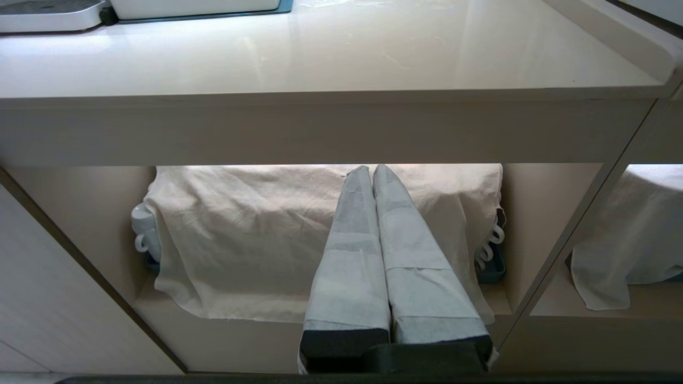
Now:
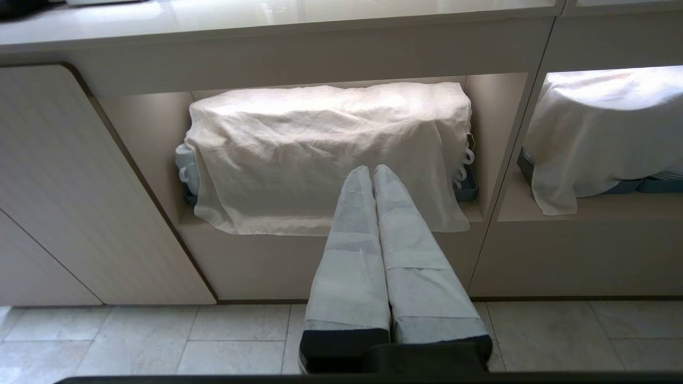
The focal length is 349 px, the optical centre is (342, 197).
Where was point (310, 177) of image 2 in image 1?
[299, 252]
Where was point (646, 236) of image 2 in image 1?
out of view
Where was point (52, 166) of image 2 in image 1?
out of view
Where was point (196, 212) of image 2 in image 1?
[157, 286]
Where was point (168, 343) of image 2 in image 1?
out of view
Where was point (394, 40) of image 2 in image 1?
[420, 120]
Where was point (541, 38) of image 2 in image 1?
[632, 124]
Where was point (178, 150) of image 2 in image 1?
[135, 213]
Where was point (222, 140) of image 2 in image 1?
[191, 200]
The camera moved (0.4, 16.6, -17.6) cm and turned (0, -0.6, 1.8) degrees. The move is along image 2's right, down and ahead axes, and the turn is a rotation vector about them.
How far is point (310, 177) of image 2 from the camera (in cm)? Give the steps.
Match in image 1: (299, 252)
Lens distortion: small
Corrected for the turn = (299, 252) rotated by (0, 0.6, -1.8) degrees = (304, 253)
Shift in y = 253 - 177 = 76 px
Pixels from centre = 253 - 197 = 56 px
Depth = (focal length × move down - pixels from centre × move ahead) / shift = (349 × 16.6 - 56 × (-17.6)) / 76 = (5793.4 - (-985.6)) / 76 = 6779 / 76 = 89.2 cm
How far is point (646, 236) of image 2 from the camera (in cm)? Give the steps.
Match in image 1: out of view, so can't triangulate
Depth ≈ 89.6 cm
